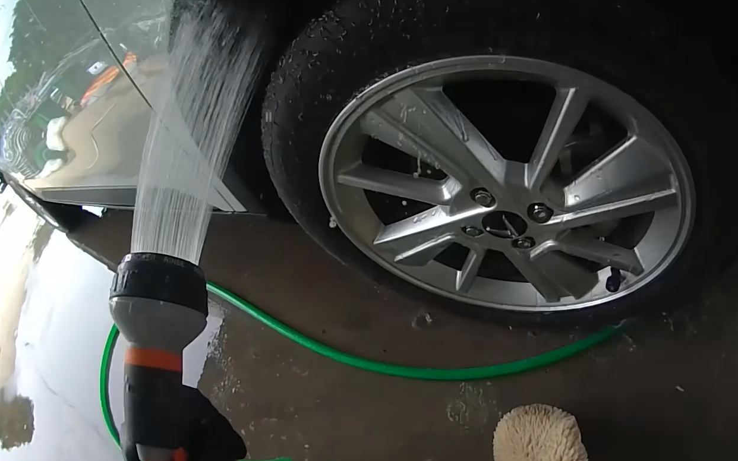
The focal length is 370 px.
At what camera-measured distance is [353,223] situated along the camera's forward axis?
531 millimetres

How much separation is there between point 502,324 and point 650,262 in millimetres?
321

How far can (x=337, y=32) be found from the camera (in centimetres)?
26.5

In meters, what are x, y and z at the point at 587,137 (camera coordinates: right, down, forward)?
(0.233, -0.105, 0.336)

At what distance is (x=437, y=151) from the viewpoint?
37.1cm

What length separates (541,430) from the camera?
0.445 metres

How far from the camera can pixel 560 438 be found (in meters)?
0.403

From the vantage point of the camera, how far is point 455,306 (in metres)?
0.706

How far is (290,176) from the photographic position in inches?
17.76

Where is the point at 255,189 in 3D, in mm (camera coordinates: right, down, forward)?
(-170, -63, 530)

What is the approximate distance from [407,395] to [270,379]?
1.013ft

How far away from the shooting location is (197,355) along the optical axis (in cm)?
84.2

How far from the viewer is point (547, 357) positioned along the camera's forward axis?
22.65 inches

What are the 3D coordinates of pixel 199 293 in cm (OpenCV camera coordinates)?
(-9.0, 3.2, 17.8)

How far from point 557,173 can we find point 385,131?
0.643 ft

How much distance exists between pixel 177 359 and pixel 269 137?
0.298 metres
